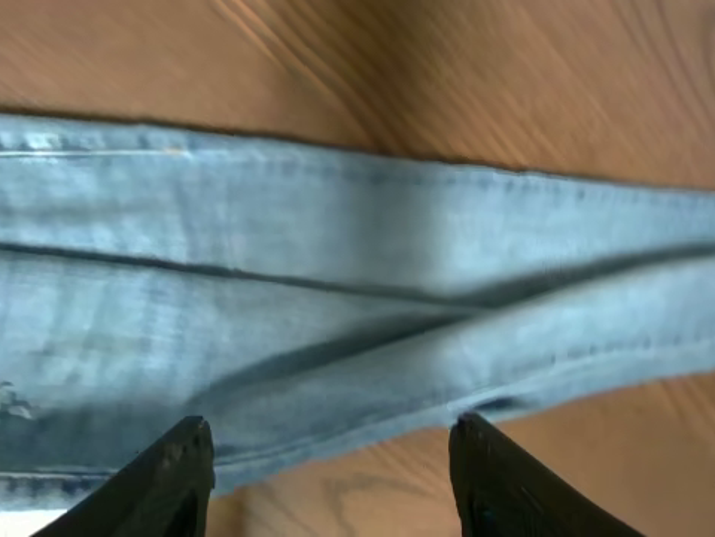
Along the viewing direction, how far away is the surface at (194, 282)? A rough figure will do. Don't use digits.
thirty-one centimetres
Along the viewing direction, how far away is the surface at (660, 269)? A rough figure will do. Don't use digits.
forty-three centimetres
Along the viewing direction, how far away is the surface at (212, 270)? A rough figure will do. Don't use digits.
thirty-one centimetres
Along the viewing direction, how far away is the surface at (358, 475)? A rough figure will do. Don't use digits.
thirty-eight centimetres
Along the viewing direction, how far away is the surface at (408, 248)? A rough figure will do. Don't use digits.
thirty-five centimetres
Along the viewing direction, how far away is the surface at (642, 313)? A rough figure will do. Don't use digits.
forty-four centimetres
